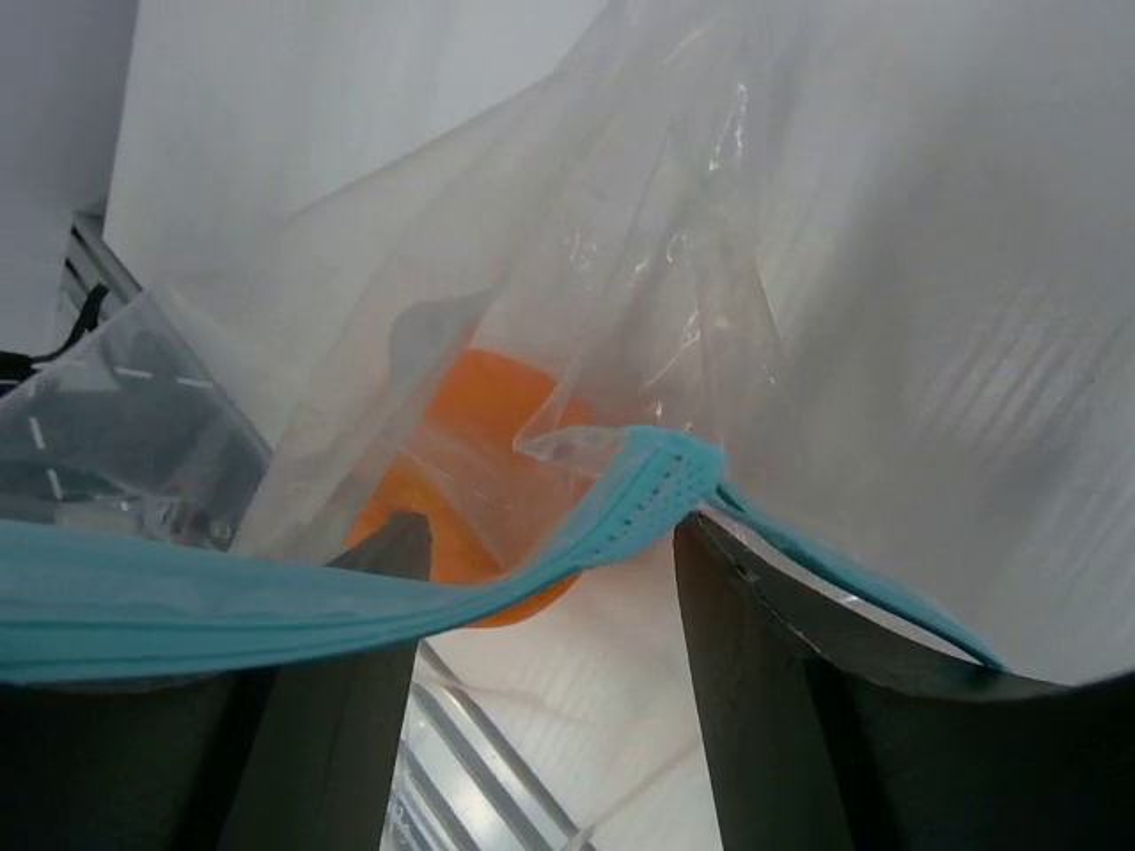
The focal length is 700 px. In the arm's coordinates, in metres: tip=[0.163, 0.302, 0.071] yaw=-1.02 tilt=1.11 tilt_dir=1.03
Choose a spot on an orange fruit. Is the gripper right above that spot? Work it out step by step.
Orange fruit: pixel (490, 394)
Going straight down, the gripper lands at: (695, 512)
Gap right in the picture ~ -0.038 m
Gap up in the picture ~ 0.032 m
Picture right, in the arm's axes = (cos(yaw), sin(yaw)) = (cos(-1.02), sin(-1.02)) = (0.523, -0.852)
Picture up, in the arm's axes = (-sin(yaw), cos(yaw)) = (0.852, 0.523)
Move = gap right * picture right + gap up * picture up = -0.038 * (0.523, -0.852) + 0.032 * (0.852, 0.523) = (0.007, 0.049) m
Target = tip + move = (0.163, 0.302) + (0.007, 0.049) = (0.170, 0.351) m
Length of the move = sqrt(0.007**2 + 0.049**2) = 0.049 m
Lined up (within 0.02 m)? 0.049 >= 0.02, so no
